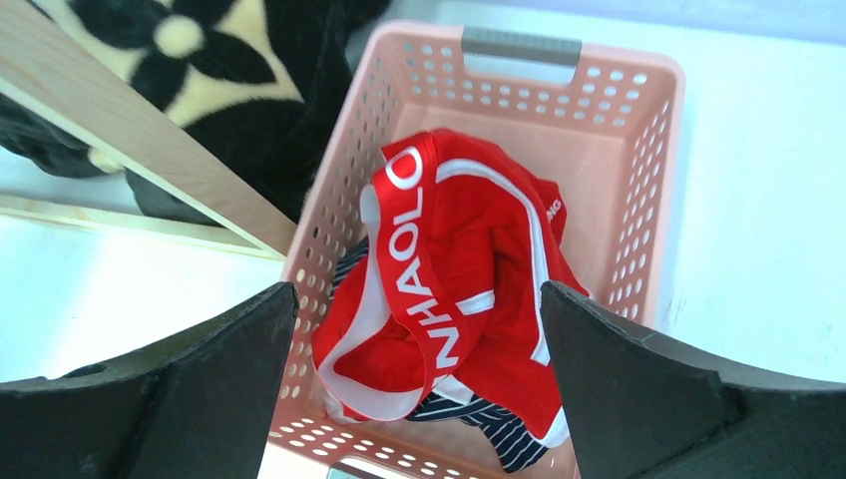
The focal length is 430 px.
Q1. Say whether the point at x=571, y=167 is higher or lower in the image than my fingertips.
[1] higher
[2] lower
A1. [1] higher

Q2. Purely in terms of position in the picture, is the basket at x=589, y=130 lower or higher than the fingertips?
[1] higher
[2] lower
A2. [1] higher

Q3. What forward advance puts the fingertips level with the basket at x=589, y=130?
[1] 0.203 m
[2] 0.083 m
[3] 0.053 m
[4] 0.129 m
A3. [1] 0.203 m

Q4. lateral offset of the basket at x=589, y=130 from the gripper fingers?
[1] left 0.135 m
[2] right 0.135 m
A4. [2] right 0.135 m

